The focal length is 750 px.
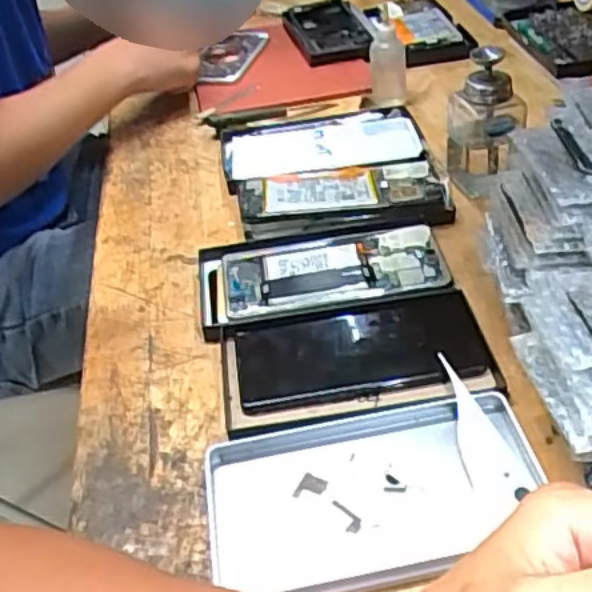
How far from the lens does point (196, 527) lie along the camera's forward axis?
41.5 cm

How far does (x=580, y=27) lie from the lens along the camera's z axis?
2.631ft

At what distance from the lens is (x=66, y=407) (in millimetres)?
1384

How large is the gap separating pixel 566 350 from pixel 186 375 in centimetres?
24.8

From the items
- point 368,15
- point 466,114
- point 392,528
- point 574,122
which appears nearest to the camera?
point 392,528

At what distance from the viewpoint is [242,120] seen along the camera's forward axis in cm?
75.4

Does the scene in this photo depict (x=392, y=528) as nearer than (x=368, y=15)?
Yes

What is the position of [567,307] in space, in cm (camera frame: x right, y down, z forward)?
(14.3, 0.6, 38.9)

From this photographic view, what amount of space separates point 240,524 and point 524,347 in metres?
0.185

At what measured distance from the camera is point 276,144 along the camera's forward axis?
0.707m

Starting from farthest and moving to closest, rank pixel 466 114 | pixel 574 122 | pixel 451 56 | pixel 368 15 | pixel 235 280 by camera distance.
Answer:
pixel 368 15 > pixel 451 56 > pixel 466 114 > pixel 235 280 > pixel 574 122

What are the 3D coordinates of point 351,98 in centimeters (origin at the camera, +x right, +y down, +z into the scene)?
(5.9, -21.3, 79.8)

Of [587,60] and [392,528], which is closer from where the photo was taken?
[392,528]

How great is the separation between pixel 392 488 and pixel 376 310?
0.461 feet

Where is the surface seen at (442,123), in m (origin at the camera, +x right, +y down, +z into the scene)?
(0.150, -0.178, 0.762)

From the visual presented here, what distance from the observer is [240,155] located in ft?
2.342

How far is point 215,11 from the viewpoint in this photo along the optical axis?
1.032 meters

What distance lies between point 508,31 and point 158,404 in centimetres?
63.7

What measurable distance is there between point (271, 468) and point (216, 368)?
0.093 m

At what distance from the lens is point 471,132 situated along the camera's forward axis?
0.647m

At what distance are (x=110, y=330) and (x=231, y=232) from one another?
13.9 centimetres

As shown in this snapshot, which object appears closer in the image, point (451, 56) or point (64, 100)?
point (64, 100)

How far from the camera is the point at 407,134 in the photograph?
2.252ft
